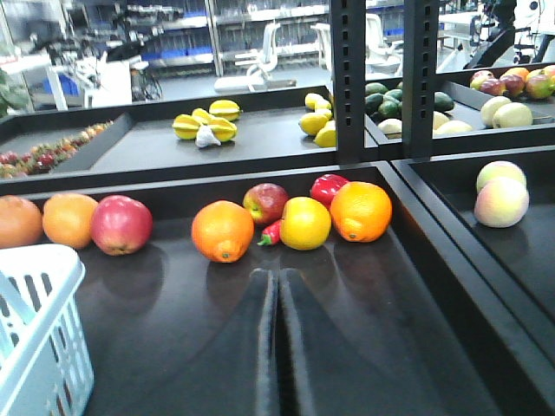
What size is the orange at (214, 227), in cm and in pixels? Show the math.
Actual size ~ 9.1 cm
Opposite edges: (194, 217), (249, 245)
Size in pixels = sqrt((249 - 194)**2 + (245 - 217)**2) = 62 px
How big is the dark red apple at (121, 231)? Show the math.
Actual size ~ 9.3 cm
Opposite edges: (121, 195), (121, 254)
Size in pixels = 254 - 195 = 59 px
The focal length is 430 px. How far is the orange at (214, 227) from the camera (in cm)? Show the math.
Depth = focal length * actual size / size in pixels = 430 * 9.1 / 62 = 63.1 cm
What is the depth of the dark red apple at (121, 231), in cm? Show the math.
Depth = focal length * actual size / size in pixels = 430 * 9.3 / 59 = 67.8 cm
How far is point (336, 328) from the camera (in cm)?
8.9
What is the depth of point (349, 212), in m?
0.63
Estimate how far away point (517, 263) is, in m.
0.58
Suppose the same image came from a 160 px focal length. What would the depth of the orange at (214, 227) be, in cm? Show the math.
Depth = focal length * actual size / size in pixels = 160 * 9.1 / 62 = 23.5 cm
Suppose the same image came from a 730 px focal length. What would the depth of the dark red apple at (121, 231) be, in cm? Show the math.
Depth = focal length * actual size / size in pixels = 730 * 9.3 / 59 = 115.1 cm
